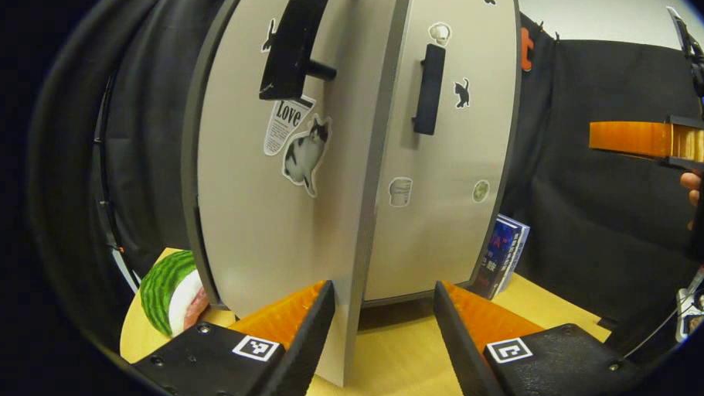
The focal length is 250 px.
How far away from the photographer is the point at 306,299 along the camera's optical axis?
124 millimetres

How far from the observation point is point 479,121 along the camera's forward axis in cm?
29.2

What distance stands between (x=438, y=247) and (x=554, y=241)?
686 mm

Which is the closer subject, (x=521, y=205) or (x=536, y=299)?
(x=536, y=299)

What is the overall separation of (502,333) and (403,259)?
27.1cm

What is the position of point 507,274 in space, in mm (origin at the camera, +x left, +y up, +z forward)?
(-368, -223, 493)

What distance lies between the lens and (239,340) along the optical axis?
73 mm

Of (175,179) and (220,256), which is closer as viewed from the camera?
(220,256)

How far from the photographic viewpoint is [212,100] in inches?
9.06

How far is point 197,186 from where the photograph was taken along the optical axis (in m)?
0.269

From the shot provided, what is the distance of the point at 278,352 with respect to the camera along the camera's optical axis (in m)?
0.071

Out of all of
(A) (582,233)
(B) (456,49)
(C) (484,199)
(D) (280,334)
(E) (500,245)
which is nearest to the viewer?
(D) (280,334)

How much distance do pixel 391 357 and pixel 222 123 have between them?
49.1 cm

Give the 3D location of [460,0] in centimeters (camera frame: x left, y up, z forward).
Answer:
(-14.1, 31.8, 21.6)

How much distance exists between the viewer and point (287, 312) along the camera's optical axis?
0.109m

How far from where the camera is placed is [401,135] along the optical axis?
0.270 m

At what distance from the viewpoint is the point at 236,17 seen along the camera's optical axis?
7.96 inches

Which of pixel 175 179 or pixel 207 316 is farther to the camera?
pixel 175 179

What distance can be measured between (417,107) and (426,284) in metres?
0.318

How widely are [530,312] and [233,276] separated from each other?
651 millimetres

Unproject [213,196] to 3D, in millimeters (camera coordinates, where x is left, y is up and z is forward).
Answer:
(160, -2, 253)

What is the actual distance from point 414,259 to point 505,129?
10.47 inches

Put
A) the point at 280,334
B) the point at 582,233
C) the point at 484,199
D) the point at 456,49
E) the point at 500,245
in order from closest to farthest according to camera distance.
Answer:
the point at 280,334
the point at 456,49
the point at 484,199
the point at 500,245
the point at 582,233
